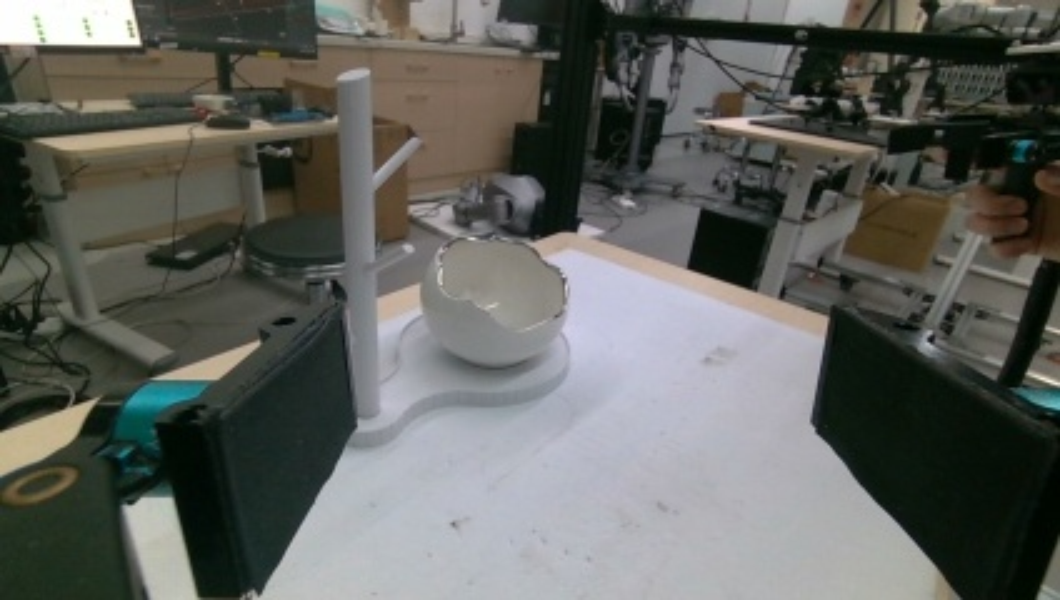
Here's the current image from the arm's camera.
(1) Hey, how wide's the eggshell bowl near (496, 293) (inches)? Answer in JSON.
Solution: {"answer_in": 5.2}
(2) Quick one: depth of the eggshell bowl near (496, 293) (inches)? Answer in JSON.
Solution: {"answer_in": 21.1}
